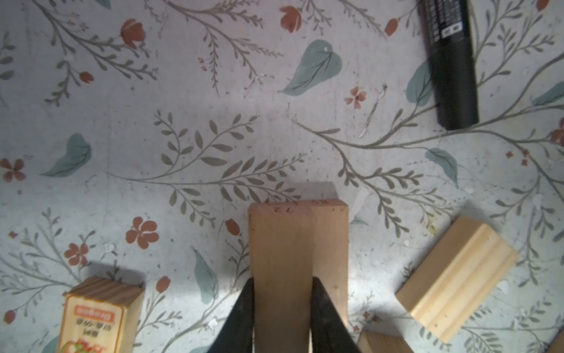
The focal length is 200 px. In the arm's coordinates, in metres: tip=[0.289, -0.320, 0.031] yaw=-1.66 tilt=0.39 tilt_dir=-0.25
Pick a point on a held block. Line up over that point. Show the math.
Held block: at (280, 244)
Going straight down, the gripper lands at: (280, 291)
Gap right in the picture ~ -0.001 m
Gap up in the picture ~ 0.025 m
Picture right, in the arm's axes = (cos(yaw), sin(yaw)) = (cos(-1.66), sin(-1.66)) = (-0.089, -0.996)
Picture up, in the arm's axes = (-sin(yaw), cos(yaw)) = (0.996, -0.089)
Move = gap right * picture right + gap up * picture up = -0.001 * (-0.089, -0.996) + 0.025 * (0.996, -0.089) = (0.025, -0.001) m
Target = tip + move = (0.289, -0.320) + (0.025, -0.001) = (0.314, -0.321) m
Distance to move = sqrt(0.025**2 + (-0.001)**2) = 0.025 m
Already lined up (within 0.02 m)? 0.025 >= 0.02, so no
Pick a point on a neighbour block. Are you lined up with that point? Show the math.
Neighbour block: at (331, 244)
Going straight down, the gripper lands at: (280, 291)
Gap right in the picture ~ 0.025 m
Gap up in the picture ~ 0.019 m
Picture right, in the arm's axes = (cos(yaw), sin(yaw)) = (cos(-1.66), sin(-1.66)) = (-0.089, -0.996)
Picture up, in the arm's axes = (-sin(yaw), cos(yaw)) = (0.996, -0.089)
Move = gap right * picture right + gap up * picture up = 0.025 * (-0.089, -0.996) + 0.019 * (0.996, -0.089) = (0.017, -0.027) m
Target = tip + move = (0.289, -0.320) + (0.017, -0.027) = (0.306, -0.347) m
Distance to move = sqrt(0.017**2 + (-0.027)**2) = 0.032 m
Lined up (within 0.02 m)? 0.032 >= 0.02, so no
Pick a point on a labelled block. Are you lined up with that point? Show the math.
Labelled block: at (100, 312)
Going straight down, the gripper lands at: (280, 291)
Gap right in the picture ~ -0.087 m
Gap up in the picture ~ -0.010 m
Picture right, in the arm's axes = (cos(yaw), sin(yaw)) = (cos(-1.66), sin(-1.66)) = (-0.089, -0.996)
Picture up, in the arm's axes = (-sin(yaw), cos(yaw)) = (0.996, -0.089)
Move = gap right * picture right + gap up * picture up = -0.087 * (-0.089, -0.996) + (-0.010) * (0.996, -0.089) = (-0.002, 0.088) m
Target = tip + move = (0.289, -0.320) + (-0.002, 0.088) = (0.287, -0.232) m
Distance to move = sqrt((-0.002)**2 + 0.088**2) = 0.088 m
Lined up (within 0.02 m)? 0.088 >= 0.02, so no
